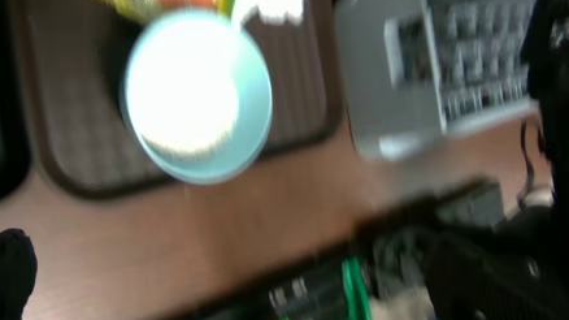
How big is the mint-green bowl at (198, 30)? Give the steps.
Actual size: about 12.8 cm
Opposite edges: (174, 178), (222, 17)
Apparent size = sqrt((222 - 174)^2 + (178 - 17)^2) = 168 px
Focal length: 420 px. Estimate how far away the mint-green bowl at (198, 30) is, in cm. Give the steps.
Distance = focal length * actual size / apparent size = 420 * 12.8 / 168 = 32.0 cm
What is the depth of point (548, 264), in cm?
35.6
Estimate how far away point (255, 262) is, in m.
0.37
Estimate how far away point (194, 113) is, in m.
0.33
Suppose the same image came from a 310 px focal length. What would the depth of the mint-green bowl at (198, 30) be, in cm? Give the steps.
Distance = focal length * actual size / apparent size = 310 * 12.8 / 168 = 23.6 cm
